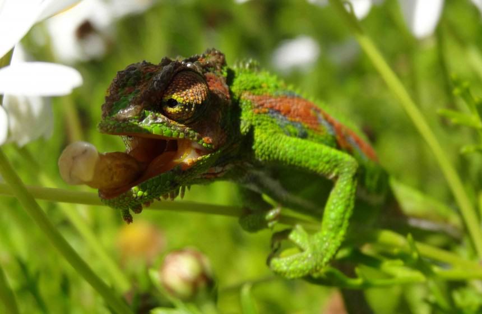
In this image, the chameleon at (244, 149) is behind the surface at (148, 100) by roughly one inch.
Seen from the camera, the surface at (375, 191) lies at a depth of seven inches.
The distance between the lens and the surface at (235, 109) is six inches.
Seen from the camera, the surface at (29, 111) lies at a depth of six inches.
A straight line from the chameleon at (244, 149) to the surface at (148, 100) would be one inch long.
